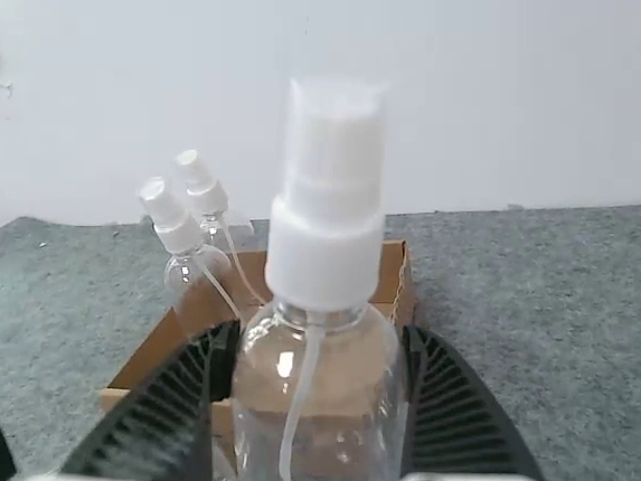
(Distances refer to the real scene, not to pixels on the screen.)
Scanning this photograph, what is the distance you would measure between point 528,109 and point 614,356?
0.218 metres

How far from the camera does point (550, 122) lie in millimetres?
422

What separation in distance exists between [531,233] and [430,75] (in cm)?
16.1

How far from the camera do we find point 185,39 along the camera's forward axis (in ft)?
1.606

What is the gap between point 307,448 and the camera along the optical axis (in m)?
0.101

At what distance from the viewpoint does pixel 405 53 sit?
16.93 inches

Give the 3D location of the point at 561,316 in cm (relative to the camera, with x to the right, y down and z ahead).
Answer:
(15.9, 5.0, 33.5)

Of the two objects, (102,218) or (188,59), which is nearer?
(188,59)

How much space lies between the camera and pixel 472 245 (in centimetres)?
43.3

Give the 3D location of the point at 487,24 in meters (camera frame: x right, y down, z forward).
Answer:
(0.132, -0.172, 0.399)

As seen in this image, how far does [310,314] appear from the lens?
0.096 m

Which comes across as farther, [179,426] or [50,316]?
[50,316]

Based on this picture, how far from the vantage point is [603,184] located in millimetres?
435

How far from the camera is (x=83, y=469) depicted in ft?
0.235

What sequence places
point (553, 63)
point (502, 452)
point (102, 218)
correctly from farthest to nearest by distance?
point (102, 218) → point (553, 63) → point (502, 452)

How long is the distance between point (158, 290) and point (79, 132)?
24.4 centimetres

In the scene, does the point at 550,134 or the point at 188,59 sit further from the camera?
the point at 188,59

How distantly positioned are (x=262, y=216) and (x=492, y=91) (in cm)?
27.7

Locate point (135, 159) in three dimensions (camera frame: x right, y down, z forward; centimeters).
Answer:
(-21.5, -9.5, 58.8)

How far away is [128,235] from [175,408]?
56.9 cm

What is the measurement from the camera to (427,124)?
0.457 m

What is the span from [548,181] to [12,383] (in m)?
0.478

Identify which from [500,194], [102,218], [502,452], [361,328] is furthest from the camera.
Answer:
[102,218]
